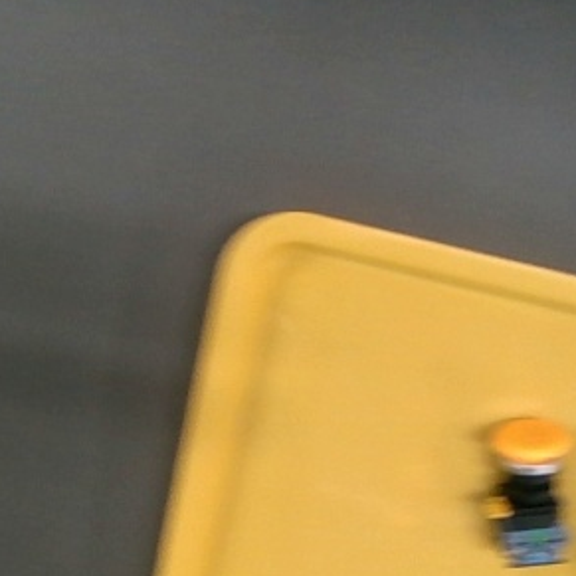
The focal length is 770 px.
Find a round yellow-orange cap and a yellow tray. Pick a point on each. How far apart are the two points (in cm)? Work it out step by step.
Round yellow-orange cap: at (537, 442), depth ≈ 40.4 cm
Yellow tray: at (327, 555), depth ≈ 46.0 cm
Difference in the image plane ≈ 13.0 cm
Depth difference = 46.0 - 40.4 = 5.6 cm
Total distance = √(difference in the image plane² + depth difference²) = √(13.0² + 5.6²) = 14.2 cm
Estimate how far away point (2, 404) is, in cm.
44.1
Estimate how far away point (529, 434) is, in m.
0.410
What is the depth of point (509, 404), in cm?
42.4
